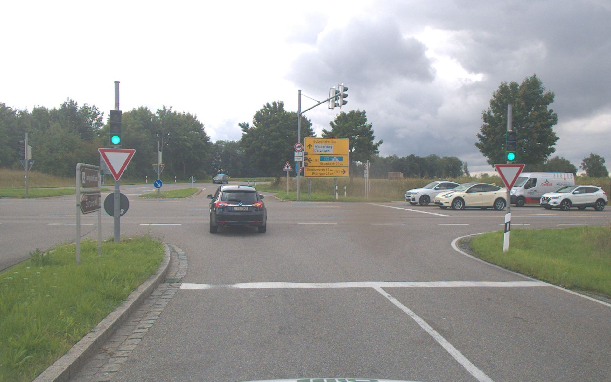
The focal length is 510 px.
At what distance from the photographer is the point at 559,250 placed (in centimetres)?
1370

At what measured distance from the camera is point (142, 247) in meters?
11.1

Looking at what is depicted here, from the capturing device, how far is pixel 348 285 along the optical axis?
8467mm

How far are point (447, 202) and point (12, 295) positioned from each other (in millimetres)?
27761

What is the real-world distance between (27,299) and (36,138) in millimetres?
63778

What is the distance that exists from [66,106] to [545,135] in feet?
214

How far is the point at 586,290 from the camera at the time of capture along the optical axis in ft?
27.4

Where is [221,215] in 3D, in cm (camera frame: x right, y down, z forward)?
(-270, 78, 1559)

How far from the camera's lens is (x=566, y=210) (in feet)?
105

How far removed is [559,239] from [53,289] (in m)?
13.9

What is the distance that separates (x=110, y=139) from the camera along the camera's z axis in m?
69.8

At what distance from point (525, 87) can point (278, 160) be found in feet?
102

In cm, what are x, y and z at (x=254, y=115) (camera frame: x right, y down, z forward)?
(-749, -922, 6862)

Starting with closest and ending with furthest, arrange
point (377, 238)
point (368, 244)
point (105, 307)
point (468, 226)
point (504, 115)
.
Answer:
point (105, 307) < point (368, 244) < point (377, 238) < point (468, 226) < point (504, 115)

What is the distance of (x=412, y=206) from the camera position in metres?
33.2

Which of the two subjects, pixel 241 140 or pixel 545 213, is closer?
pixel 545 213

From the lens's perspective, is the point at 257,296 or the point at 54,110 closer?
the point at 257,296

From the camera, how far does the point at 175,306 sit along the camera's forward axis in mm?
6713

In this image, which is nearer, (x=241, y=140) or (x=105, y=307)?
(x=105, y=307)

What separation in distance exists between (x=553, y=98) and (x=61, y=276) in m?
50.3

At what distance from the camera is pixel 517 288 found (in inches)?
331

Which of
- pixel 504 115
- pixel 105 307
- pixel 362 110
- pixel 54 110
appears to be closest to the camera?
pixel 105 307

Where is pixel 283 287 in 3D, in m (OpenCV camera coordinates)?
(-0.42, 1.51, 8.12)
